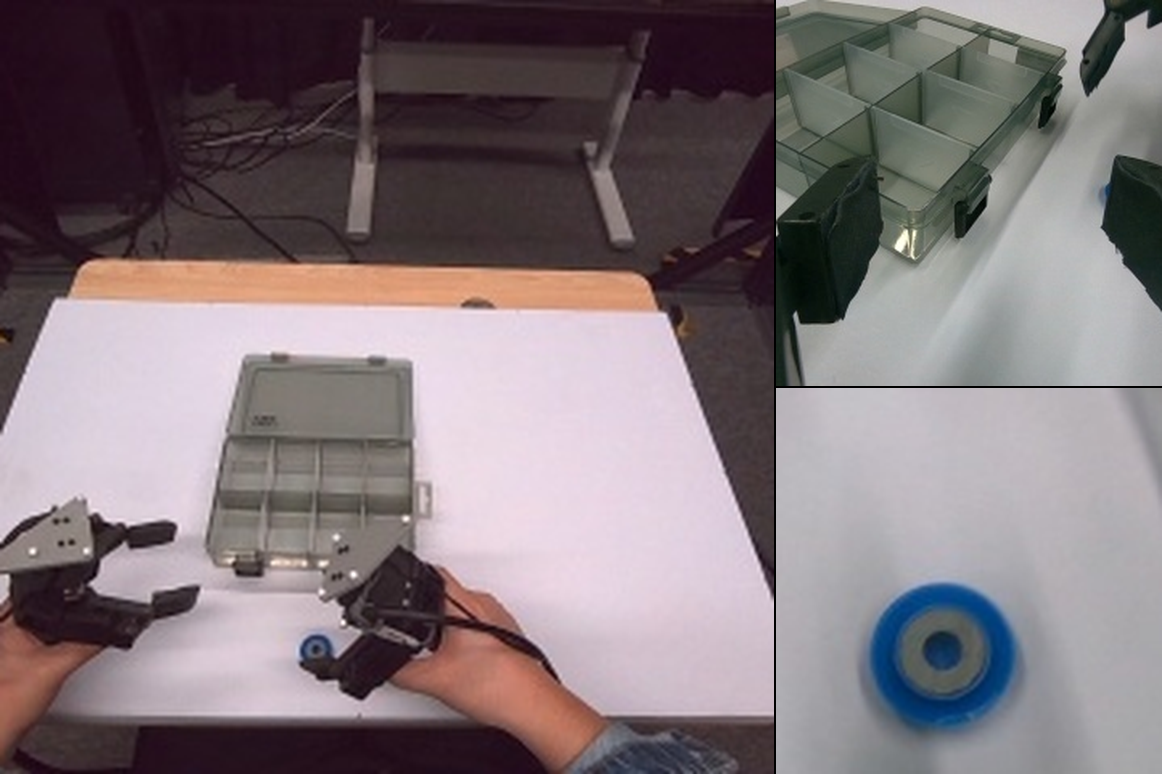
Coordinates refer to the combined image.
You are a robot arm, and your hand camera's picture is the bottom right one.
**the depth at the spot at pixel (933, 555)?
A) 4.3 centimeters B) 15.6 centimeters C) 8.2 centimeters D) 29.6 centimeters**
B)

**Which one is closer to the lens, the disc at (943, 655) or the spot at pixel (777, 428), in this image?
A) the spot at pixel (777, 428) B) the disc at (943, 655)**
B)

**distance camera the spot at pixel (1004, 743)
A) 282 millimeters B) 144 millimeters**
B)

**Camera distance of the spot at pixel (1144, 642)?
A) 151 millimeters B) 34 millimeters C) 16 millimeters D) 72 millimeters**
A)

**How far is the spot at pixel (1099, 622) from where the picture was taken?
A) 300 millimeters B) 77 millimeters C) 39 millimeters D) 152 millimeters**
D)

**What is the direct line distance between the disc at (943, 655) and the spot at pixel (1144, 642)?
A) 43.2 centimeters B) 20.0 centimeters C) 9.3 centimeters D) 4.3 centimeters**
D)

